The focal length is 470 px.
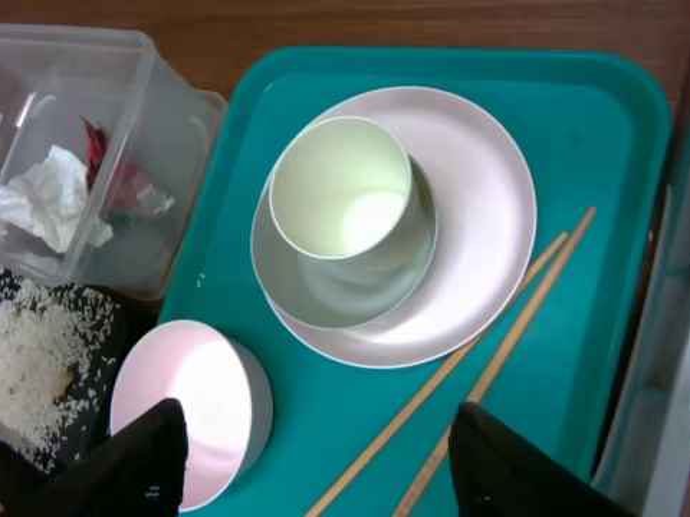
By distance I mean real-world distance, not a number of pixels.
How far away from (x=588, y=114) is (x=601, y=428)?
179 mm

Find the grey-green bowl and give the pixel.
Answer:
(362, 280)

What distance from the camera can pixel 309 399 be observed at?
1.027ft

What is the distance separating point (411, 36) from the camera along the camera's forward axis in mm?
349

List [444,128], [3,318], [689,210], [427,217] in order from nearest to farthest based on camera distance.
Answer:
[689,210]
[427,217]
[444,128]
[3,318]

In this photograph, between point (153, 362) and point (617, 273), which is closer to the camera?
point (617, 273)

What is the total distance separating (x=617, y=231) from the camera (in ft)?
0.87

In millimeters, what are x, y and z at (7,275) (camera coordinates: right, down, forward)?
(-359, 18, 471)

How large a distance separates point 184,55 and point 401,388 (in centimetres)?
36.8

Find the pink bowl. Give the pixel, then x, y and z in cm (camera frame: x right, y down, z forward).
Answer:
[199,402], at (-10.7, 10.6, 33.4)

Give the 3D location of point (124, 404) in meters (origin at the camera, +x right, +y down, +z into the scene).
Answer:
(-0.158, 0.104, 0.322)

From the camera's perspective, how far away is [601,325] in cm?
25.7

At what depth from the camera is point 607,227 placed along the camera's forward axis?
269mm

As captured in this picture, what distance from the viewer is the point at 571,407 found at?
25.6 centimetres

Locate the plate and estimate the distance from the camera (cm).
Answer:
[486,216], 28.7 cm

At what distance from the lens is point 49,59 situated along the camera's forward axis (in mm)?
410

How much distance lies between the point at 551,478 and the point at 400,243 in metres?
0.18

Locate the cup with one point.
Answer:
(342, 183)

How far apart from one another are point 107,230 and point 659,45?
14.27 inches

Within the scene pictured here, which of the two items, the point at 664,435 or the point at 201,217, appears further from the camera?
the point at 201,217

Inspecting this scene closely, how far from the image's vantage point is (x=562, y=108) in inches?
11.54
